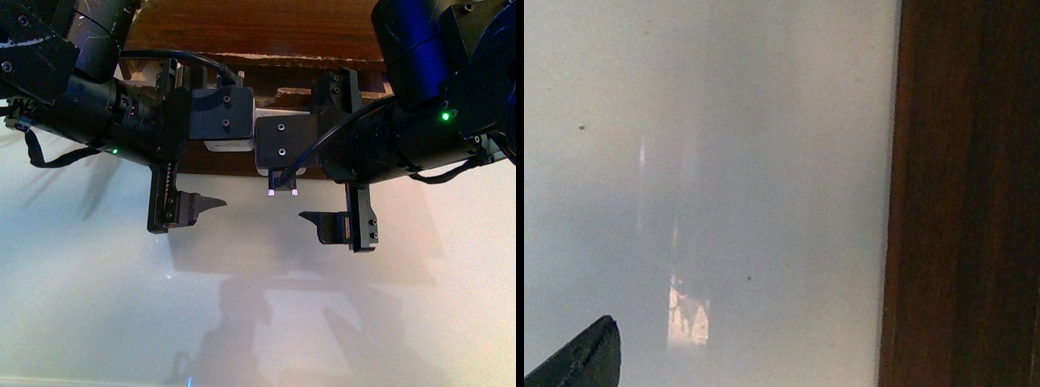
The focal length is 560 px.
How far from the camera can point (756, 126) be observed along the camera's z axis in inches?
8.47

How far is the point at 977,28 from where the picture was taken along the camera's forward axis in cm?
19.3

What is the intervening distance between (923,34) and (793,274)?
10.9 cm

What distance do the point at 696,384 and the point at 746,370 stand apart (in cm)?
2.1

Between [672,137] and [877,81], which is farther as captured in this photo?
[877,81]

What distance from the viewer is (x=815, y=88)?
0.738ft

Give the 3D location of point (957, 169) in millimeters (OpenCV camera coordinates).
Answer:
(63, -9, 199)

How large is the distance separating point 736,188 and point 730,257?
2.6 cm

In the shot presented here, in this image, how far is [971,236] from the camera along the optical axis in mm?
192

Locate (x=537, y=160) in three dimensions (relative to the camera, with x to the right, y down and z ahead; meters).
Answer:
(-0.080, -0.011, 0.184)

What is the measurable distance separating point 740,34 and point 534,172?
8.8cm

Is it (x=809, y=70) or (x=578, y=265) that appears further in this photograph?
(x=809, y=70)

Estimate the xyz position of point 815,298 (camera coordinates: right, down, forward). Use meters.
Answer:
(0.014, 0.044, 0.230)

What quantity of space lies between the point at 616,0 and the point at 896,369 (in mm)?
179

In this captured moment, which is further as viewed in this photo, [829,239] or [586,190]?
[829,239]

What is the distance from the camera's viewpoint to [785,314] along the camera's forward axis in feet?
0.737

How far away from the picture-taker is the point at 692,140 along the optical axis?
0.672ft

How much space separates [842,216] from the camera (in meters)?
0.233

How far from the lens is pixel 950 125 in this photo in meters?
0.204

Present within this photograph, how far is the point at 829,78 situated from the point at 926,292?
94 mm

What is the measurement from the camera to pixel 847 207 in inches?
9.21
